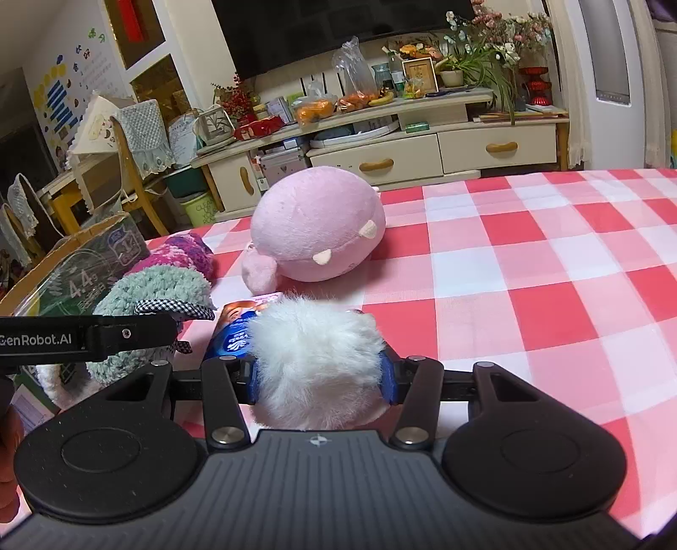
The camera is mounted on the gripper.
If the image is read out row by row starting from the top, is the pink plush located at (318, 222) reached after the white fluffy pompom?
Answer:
no
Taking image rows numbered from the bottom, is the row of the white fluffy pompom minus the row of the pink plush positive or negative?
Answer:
negative
